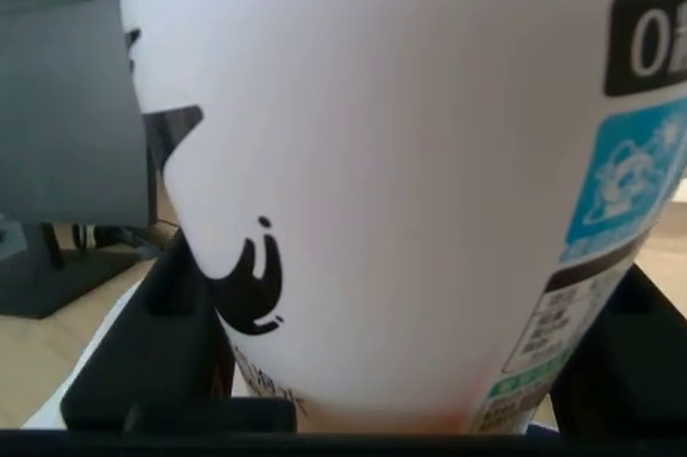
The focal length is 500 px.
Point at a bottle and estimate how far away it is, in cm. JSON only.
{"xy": [438, 153], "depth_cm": 4.9}
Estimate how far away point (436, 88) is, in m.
0.05
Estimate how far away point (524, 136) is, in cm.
4.9
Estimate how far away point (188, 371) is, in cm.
7.1
